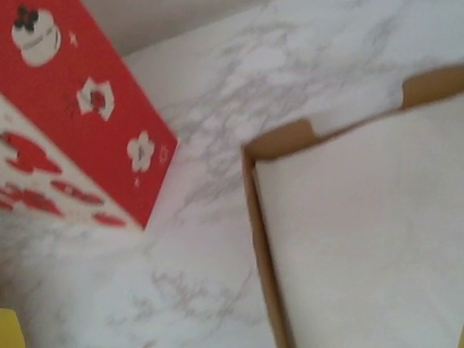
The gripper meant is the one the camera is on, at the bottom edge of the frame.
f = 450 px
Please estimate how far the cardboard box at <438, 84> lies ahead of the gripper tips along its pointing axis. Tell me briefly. Around 290 millimeters forward.
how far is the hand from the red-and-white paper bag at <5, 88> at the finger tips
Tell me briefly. Looks like 259 millimeters.
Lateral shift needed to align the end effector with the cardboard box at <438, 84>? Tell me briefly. Looks like 161 millimeters to the right.
